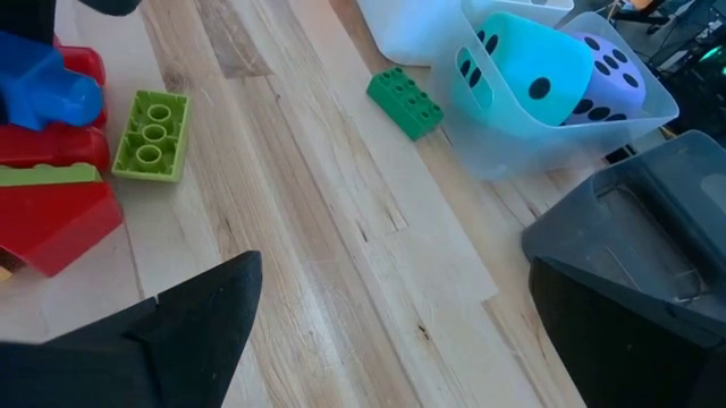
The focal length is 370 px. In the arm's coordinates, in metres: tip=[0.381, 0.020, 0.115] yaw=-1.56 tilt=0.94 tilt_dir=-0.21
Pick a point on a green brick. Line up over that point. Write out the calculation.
Green brick: at (402, 100)
Spot straight below the gripper: (318, 347)
Gap right in the picture ~ 0.055 m
Gap up in the picture ~ 0.198 m
Picture right, in the arm's axes = (cos(yaw), sin(yaw)) = (cos(-1.56), sin(-1.56)) = (0.011, -1.000)
Picture up, in the arm's axes = (-sin(yaw), cos(yaw)) = (1.000, 0.011)
Move = gap right * picture right + gap up * picture up = 0.055 * (0.011, -1.000) + 0.198 * (1.000, 0.011) = (0.199, -0.053) m
New position = tip + move = (0.381, 0.020) + (0.199, -0.053) = (0.580, -0.033) m
Distance to move = sqrt(0.199**2 + (-0.053)**2) = 0.206 m
Lined up before the move (within 0.02 m)? 0.206 >= 0.02, so no
